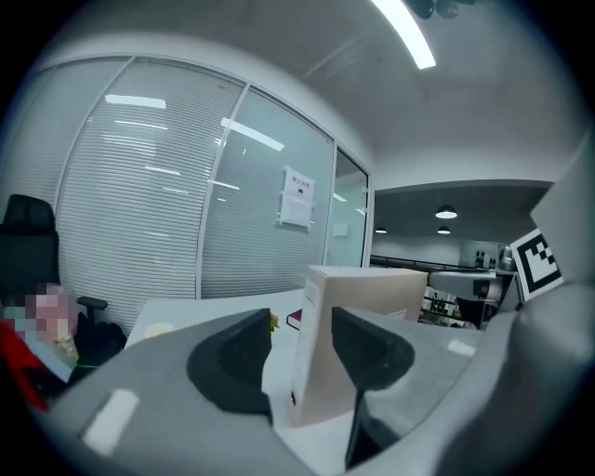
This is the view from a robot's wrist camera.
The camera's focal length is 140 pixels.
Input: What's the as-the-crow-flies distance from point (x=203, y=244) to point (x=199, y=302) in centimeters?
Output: They're about 34.0 cm apart.
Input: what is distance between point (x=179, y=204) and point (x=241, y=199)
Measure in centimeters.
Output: About 38.6 cm, straight-line.
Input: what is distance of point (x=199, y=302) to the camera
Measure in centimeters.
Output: It's roughly 57.2 cm from the lens.
